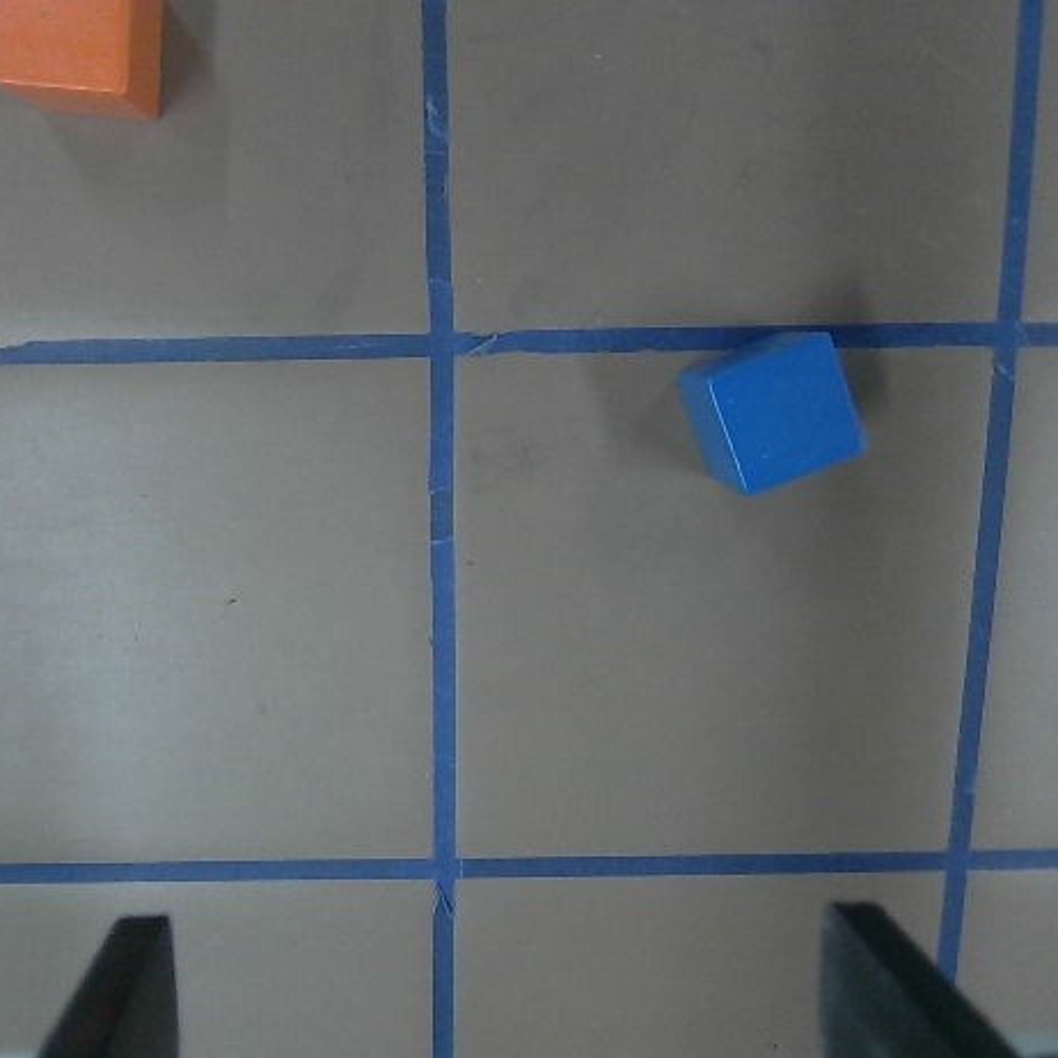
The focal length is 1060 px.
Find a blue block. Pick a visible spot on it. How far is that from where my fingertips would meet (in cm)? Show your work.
Where the fingertips would meet: at (491, 936), depth: about 16.0 cm
Blue block: at (770, 406), depth: about 39.6 cm
Ahead = object depth - fingertip depth = 39.6 - 16.0 = 23.6 cm
Right of the fingertips: about 12.2 cm
Down from the fingertips: about -11.3 cm
Distance = sqrt(ahead^2 + right^2 + down^2) = sqrt(23.6^2 + 12.2^2 + (-11.3)^2) = 28.9 cm
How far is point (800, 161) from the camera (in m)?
0.428
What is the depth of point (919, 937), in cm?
49.5
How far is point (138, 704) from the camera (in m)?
0.475
